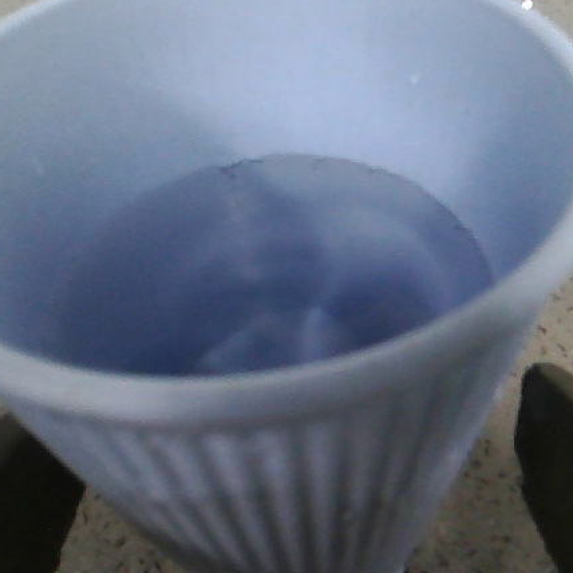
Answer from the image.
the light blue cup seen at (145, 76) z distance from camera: 9.8cm
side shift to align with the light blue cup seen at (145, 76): Left: 2.6cm
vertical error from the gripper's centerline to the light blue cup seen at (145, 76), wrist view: Up: 5.9cm
